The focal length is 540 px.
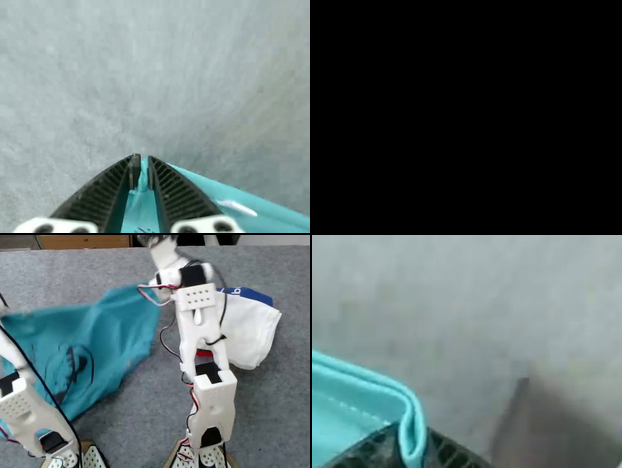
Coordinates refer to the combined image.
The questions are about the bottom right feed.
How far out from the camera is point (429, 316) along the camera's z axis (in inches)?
10.61

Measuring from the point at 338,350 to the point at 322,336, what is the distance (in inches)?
0.41

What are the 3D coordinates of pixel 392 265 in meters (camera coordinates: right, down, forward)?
(-0.037, -0.043, 0.267)

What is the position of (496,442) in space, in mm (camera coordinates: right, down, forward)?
(14, 43, 251)

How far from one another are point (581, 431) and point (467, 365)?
0.064 metres

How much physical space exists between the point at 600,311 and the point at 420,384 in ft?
0.341

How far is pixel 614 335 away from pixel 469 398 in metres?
0.086

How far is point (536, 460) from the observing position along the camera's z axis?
246 mm

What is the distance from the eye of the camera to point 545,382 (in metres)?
0.281

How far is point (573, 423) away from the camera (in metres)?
0.255

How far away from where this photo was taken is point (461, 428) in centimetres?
26.8

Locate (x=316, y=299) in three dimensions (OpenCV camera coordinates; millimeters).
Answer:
(-72, -25, 257)

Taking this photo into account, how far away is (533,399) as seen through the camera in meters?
0.252

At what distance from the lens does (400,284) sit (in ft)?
0.877

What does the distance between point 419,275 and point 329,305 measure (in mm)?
47

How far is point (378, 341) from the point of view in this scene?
0.262m

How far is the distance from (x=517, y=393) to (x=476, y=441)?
35mm

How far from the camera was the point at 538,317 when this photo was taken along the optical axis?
0.928 ft
